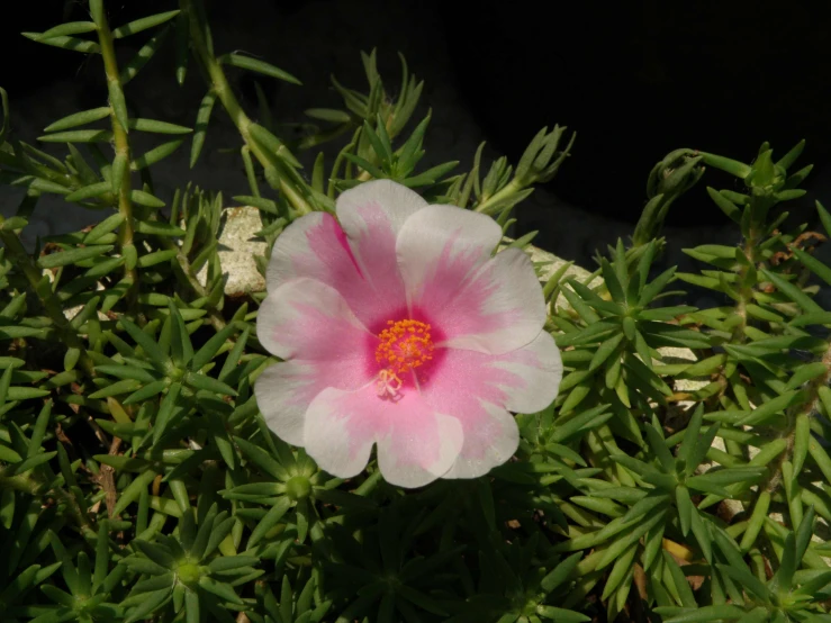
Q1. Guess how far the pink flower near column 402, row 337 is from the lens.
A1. Its depth is about 8.9 in.

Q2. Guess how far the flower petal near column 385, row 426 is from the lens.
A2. Its depth is about 8.4 in.

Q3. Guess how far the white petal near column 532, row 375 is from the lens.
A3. Its depth is about 8.3 in.

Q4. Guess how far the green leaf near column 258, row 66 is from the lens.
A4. Its depth is about 10.4 in.

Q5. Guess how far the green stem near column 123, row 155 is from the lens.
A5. Its depth is about 10.2 in.

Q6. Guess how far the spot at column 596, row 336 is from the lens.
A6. Its depth is about 10.0 in.

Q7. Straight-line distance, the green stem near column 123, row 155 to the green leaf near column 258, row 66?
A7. About 1.2 in, straight-line.

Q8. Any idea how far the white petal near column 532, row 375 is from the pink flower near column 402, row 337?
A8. Roughly 1.0 in.

